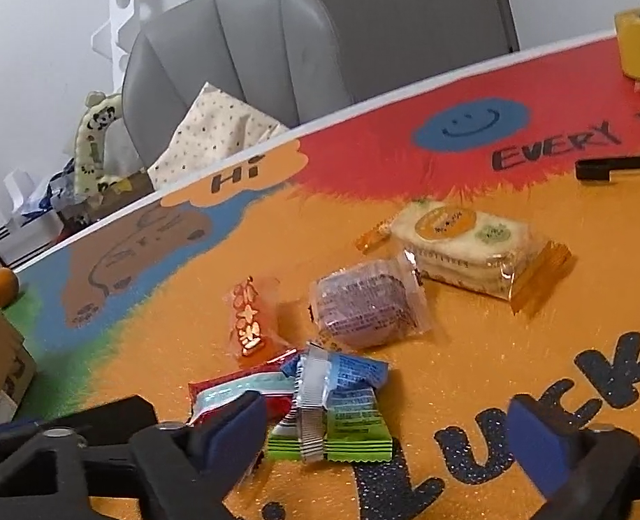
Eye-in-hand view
Comparing how far the green pack near (342, 423) and the purple cake near (367, 304) are from the camera, the farther is the purple cake.
From the viewpoint of this photo, the point at (24, 39) is 1.655 metres away.
From the look of it, the cracker sleeve near (469, 249) is 0.234 metres from the camera.
